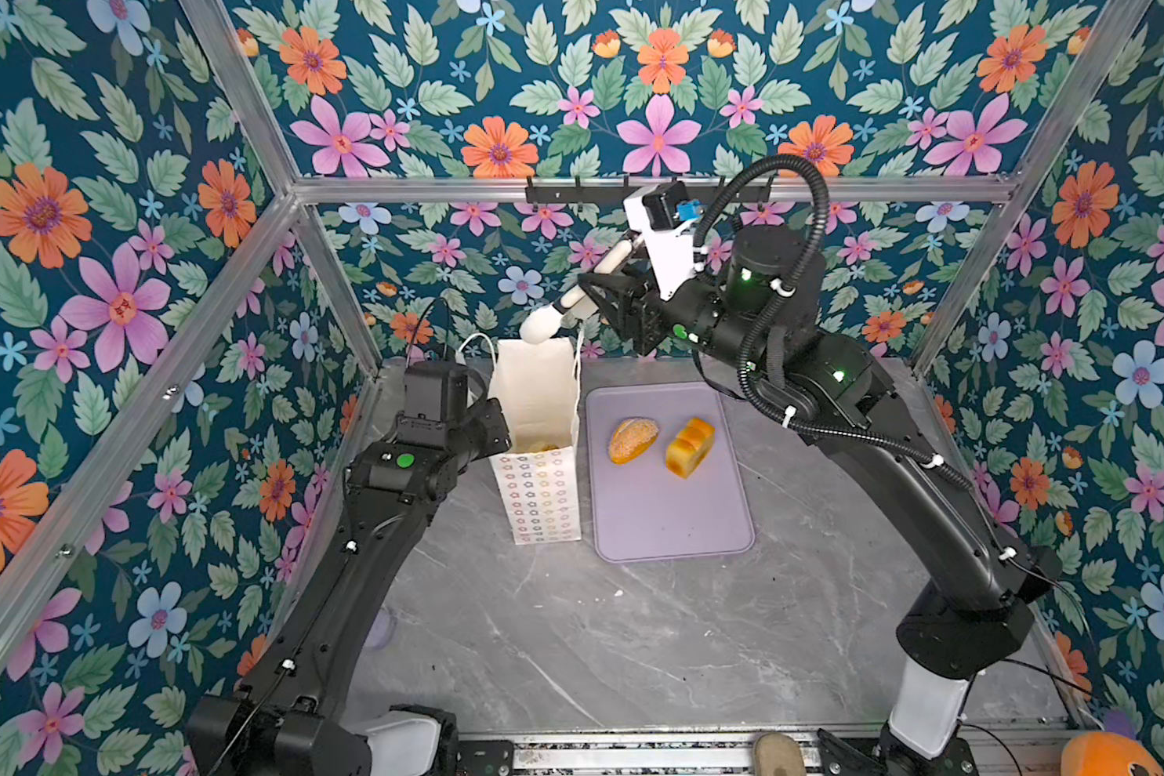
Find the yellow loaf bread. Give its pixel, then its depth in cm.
(687, 454), 100.1 cm
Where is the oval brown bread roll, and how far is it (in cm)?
(630, 438), 103.8 cm
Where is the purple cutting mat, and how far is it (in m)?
(640, 509), 0.998 m
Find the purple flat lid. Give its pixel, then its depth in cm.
(383, 629), 85.7 cm
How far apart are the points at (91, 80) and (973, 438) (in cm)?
141.0
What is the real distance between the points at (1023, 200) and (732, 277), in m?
0.807
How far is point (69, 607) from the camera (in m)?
0.604
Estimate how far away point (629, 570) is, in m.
0.943
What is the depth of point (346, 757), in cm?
43.4
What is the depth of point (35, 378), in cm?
56.4
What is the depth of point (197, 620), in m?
0.786
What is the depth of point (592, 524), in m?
0.978
